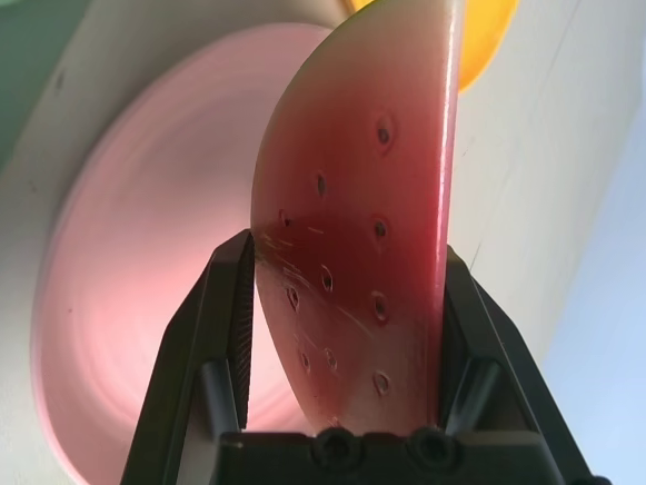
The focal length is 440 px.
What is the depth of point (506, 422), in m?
0.074
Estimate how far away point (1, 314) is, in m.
0.126
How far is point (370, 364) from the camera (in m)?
0.101
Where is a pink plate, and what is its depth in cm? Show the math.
Pixel: (160, 195)
Endpoints: (45, 433), (251, 30)
Apparent size = √((251 − 45)² + (433 − 30)²) = 453 px
True size ≈ 15.7 cm
Depth = focal length × true size / apparent size = 440 × 15.7 / 453 = 15.2 cm
